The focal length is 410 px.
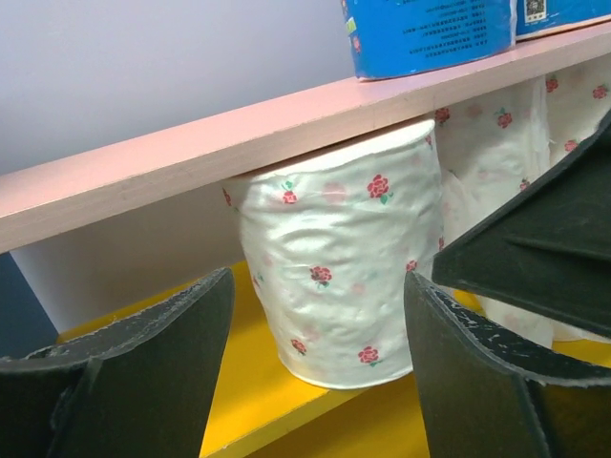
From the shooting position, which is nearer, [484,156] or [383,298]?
[383,298]

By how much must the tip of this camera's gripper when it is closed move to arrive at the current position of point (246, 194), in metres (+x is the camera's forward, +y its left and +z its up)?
(0.028, 0.029, 0.033)

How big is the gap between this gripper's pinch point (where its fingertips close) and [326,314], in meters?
0.050

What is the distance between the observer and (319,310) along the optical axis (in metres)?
0.194

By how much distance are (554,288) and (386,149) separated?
82 mm

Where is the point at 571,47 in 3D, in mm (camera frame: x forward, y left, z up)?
(208, -141, 97)

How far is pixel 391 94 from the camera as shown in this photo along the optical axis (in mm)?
185

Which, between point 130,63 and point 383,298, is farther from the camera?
point 130,63

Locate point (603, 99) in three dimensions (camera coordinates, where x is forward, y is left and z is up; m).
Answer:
(0.271, -0.208, 0.090)

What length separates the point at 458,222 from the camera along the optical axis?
0.255 m

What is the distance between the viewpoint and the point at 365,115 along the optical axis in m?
0.177

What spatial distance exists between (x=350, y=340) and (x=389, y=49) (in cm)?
17.0

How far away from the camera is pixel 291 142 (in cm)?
17.0

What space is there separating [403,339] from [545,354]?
0.442 feet

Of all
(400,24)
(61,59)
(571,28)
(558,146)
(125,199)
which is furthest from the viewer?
(61,59)

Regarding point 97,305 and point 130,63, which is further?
point 97,305

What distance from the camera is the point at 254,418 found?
205 millimetres

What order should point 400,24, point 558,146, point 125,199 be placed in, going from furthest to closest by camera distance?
point 558,146 > point 400,24 > point 125,199

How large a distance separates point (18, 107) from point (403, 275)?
314 mm

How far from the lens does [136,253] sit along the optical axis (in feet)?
1.244

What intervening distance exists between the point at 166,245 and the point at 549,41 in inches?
13.40

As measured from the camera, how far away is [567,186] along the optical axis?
131mm

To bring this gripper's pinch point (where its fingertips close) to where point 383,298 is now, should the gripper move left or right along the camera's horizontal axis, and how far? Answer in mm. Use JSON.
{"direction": "right", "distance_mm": 33}

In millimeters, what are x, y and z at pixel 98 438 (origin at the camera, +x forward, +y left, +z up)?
(66, 32, -33)

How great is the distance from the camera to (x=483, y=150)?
0.242 m

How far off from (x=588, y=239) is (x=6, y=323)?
323 mm

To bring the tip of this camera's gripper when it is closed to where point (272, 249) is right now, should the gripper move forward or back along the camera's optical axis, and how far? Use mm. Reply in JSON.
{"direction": "forward", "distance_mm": 38}
